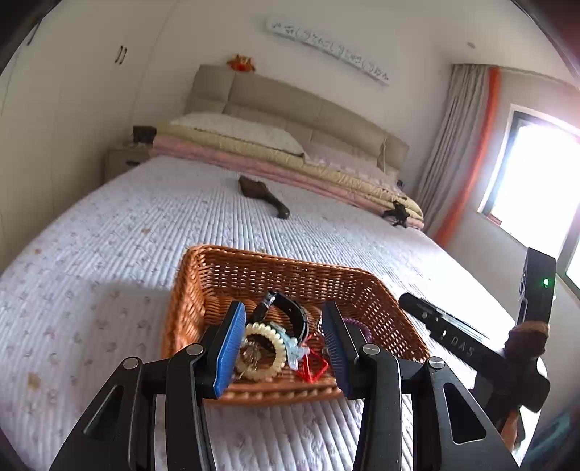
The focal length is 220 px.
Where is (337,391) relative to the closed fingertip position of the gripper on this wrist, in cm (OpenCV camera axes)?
(4.2, 8.0, 1.8)

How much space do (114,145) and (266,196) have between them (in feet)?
4.58

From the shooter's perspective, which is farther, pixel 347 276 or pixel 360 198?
pixel 360 198

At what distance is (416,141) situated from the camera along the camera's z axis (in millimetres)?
1789

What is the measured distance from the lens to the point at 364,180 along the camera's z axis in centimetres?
119.5

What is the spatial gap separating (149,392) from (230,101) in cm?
166.2

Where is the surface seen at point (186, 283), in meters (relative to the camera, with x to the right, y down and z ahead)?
(-0.094, 0.034, 0.196)

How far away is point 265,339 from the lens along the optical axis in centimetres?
20.2

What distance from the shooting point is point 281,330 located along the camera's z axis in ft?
0.69

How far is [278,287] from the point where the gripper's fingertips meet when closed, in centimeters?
17.2

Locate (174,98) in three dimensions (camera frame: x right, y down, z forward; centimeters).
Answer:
(-85.2, -115.5, 129.3)

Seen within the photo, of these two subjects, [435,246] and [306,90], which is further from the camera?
[306,90]

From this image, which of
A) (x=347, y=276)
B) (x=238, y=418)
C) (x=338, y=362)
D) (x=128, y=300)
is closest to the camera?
(x=338, y=362)

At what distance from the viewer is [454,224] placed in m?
1.61

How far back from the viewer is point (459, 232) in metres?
1.58

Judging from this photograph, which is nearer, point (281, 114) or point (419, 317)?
point (419, 317)

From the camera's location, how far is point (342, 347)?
83 mm

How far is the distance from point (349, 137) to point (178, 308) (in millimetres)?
1787

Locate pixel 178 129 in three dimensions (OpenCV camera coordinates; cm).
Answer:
(-50.0, -55.4, 85.5)

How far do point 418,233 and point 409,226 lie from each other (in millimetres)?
82

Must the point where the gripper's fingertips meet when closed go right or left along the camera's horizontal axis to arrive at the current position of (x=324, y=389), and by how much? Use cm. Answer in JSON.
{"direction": "right", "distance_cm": 3.1}

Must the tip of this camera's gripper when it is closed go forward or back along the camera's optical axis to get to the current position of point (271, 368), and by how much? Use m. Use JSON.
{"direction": "forward", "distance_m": 0.054}

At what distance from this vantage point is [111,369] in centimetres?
13.8

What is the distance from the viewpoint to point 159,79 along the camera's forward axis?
1163mm

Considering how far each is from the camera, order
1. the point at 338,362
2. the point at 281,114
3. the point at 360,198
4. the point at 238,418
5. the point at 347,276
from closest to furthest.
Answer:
the point at 338,362 < the point at 238,418 < the point at 347,276 < the point at 360,198 < the point at 281,114

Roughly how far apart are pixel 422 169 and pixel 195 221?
2.38 meters
